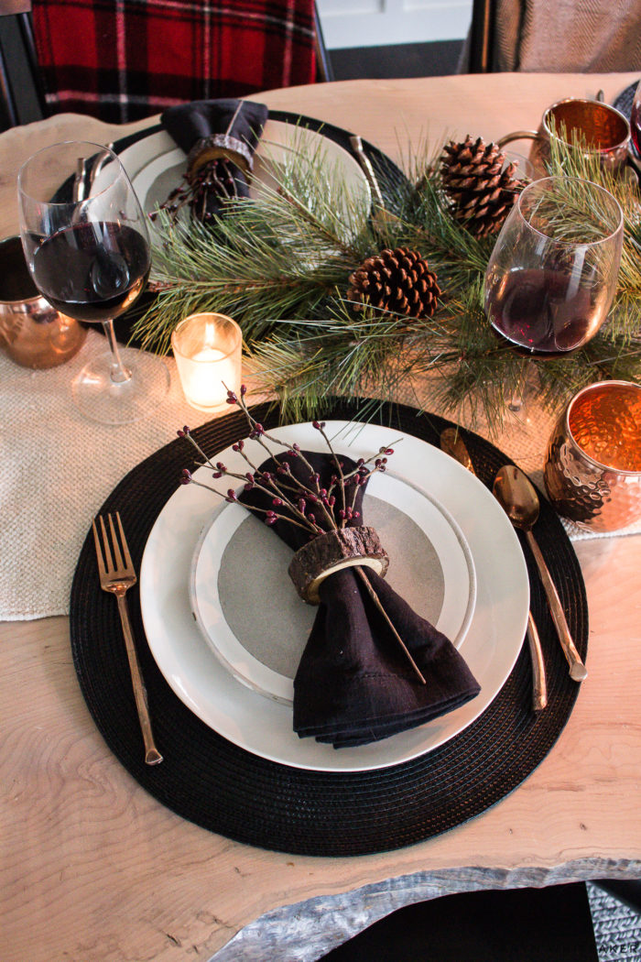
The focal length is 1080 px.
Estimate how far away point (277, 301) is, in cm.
95.2
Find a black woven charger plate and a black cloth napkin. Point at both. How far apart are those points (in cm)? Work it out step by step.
Black woven charger plate: at (297, 791), depth: about 72.0 cm
Black cloth napkin: at (363, 645), depth: about 71.9 cm
Difference across the image: about 10.7 cm
Depth difference = 72.0 - 71.9 = 0.1 cm
Straight-line distance = sqrt(difference across the image^2 + depth difference^2) = sqrt(10.7^2 + 0.1^2) = 10.7 cm
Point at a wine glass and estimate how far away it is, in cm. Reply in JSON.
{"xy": [92, 267], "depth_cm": 83.9}
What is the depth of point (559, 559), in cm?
82.8
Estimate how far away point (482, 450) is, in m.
0.891
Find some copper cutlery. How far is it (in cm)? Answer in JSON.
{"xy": [532, 635], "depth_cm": 78.1}
